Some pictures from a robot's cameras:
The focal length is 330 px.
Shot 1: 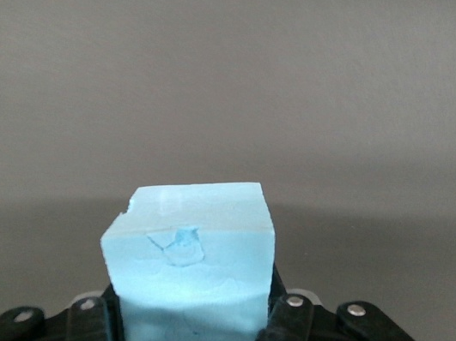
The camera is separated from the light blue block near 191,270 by twelve centimetres.
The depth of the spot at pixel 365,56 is thirty-two centimetres.
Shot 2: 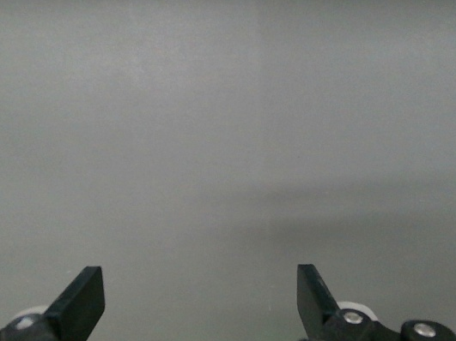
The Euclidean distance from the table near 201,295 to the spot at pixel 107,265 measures nineteen centimetres.
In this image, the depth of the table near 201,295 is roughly sixty-four centimetres.
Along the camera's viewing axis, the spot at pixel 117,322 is sixty-five centimetres out.
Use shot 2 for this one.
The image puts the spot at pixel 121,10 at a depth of fifty-four centimetres.
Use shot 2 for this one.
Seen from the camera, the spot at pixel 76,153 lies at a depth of fifty-nine centimetres.
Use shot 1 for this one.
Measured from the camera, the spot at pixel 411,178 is thirty-four centimetres away.
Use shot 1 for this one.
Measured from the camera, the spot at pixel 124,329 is thirteen centimetres away.
